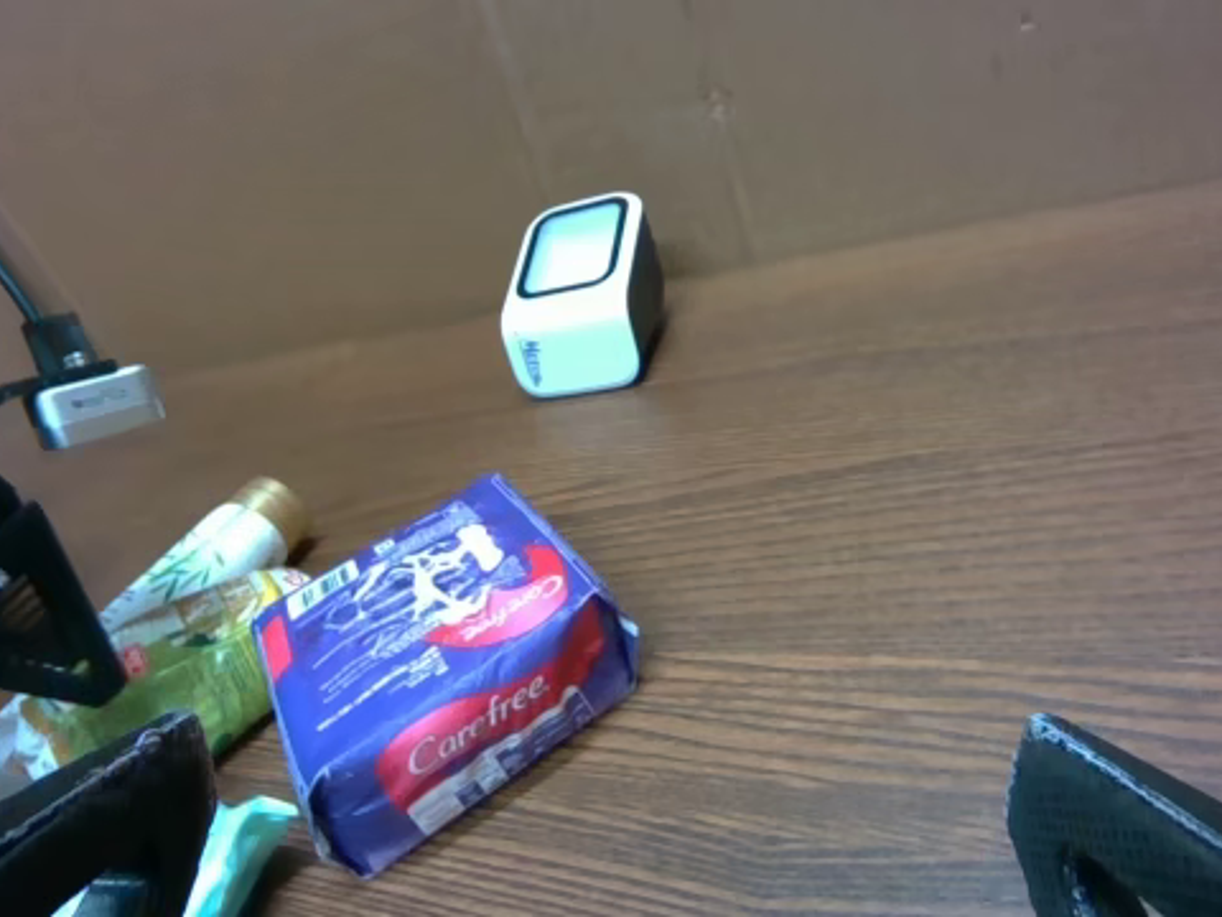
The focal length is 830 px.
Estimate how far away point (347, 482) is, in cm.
55.5
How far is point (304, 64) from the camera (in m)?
0.660
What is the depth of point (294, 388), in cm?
74.1
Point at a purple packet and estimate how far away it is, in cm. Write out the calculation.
Location: (451, 650)
Edges: (291, 763), (580, 558)
Size in the image = sqrt((580 - 291)^2 + (763 - 558)^2) = 354 px
True size ≈ 12.2 cm
Depth = focal length * true size / size in the image = 830 * 12.2 / 354 = 28.6 cm
